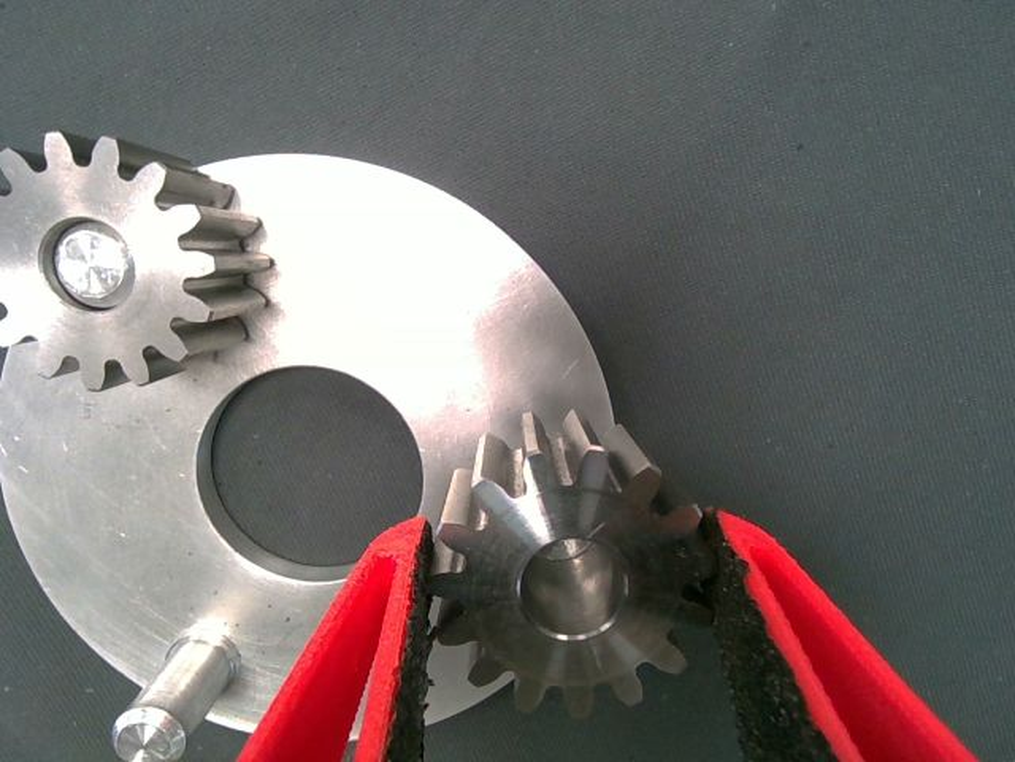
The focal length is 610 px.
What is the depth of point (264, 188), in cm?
12.1
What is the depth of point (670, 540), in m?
0.09
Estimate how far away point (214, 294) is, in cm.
10.6
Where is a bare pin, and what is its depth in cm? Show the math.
Location: (178, 696)
Edge pixels: (151, 681), (203, 720)
Size in pixels = sqrt((203 - 151)^2 + (720 - 681)^2) = 65 px
Actual size: about 1.4 cm
Distance = focal length * actual size / size in pixels = 610 * 1.4 / 65 = 13.1 cm
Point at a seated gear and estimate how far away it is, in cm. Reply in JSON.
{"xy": [99, 267], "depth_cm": 9.9}
